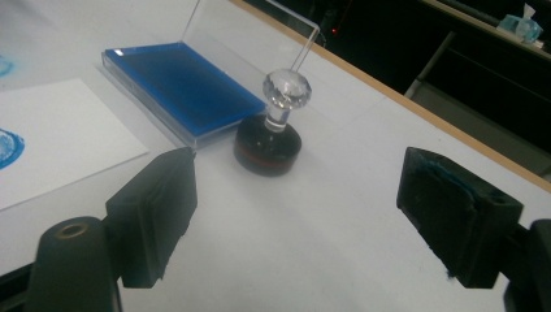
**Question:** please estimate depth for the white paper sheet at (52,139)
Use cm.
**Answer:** 18.7 cm

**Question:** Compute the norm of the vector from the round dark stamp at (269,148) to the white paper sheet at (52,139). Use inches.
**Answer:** 5.8 in

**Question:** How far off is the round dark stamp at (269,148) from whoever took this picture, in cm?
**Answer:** 21.0 cm

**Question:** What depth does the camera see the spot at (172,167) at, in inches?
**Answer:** 3.1 in

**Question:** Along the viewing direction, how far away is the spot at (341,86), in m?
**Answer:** 0.394 m

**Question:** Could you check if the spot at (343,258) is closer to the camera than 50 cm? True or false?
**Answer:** true

